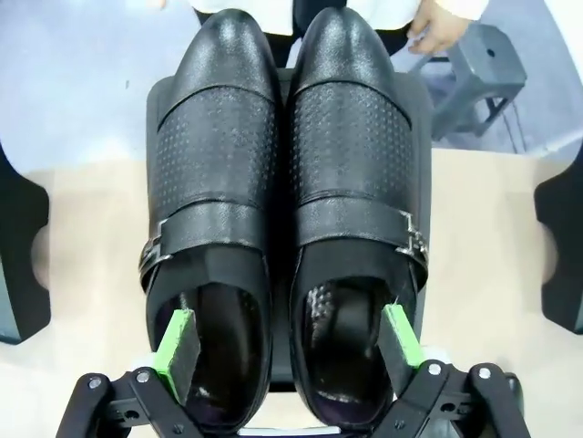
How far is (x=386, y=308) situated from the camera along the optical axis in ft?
0.433

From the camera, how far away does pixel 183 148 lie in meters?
0.172

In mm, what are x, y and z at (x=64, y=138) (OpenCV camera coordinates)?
(-987, -372, 1166)

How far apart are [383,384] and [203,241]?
0.391 feet

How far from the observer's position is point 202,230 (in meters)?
0.154

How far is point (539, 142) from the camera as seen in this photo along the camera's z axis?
3.822ft

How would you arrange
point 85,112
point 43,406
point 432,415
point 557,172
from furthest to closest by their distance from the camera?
point 85,112, point 557,172, point 43,406, point 432,415

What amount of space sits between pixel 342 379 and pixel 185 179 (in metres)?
0.135

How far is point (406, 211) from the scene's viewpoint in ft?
0.551

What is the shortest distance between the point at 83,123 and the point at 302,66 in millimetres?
1363

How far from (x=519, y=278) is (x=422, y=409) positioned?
1.117 ft

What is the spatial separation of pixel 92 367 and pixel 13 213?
19.4cm

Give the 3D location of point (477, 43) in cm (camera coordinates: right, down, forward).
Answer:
(63.1, -60.9, 87.3)

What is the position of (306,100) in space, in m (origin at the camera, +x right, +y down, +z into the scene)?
(0.009, -0.073, 0.188)

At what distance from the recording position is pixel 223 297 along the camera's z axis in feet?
0.499

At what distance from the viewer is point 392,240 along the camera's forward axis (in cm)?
15.4

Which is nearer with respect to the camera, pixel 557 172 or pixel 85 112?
pixel 557 172

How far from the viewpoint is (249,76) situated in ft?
0.614

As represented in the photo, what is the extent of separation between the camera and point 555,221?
0.302m

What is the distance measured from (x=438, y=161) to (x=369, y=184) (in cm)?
22.3

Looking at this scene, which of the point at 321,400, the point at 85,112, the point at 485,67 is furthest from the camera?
the point at 85,112

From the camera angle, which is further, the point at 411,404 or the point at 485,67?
the point at 485,67
